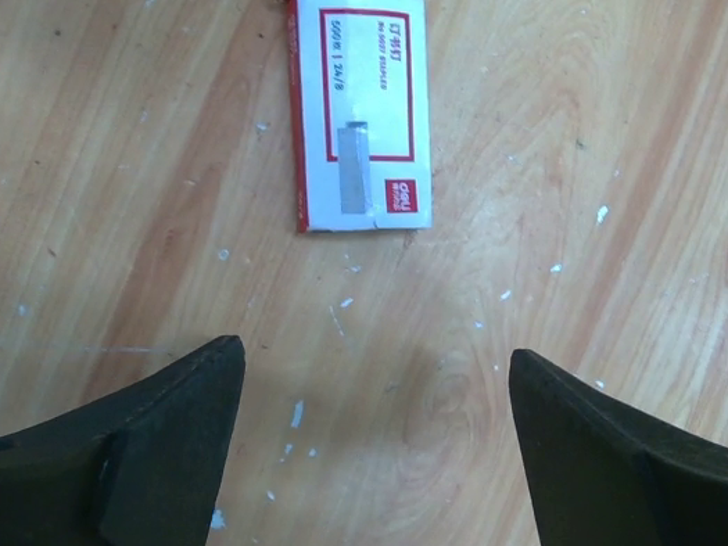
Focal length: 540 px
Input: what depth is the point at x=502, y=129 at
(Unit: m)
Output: 0.182
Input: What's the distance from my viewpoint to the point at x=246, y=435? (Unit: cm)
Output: 16.5
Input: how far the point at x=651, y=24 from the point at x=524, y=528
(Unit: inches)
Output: 7.3
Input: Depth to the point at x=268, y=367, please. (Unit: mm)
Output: 166
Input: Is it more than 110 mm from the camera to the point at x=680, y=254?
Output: yes
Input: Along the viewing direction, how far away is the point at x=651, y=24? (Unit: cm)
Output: 19.3
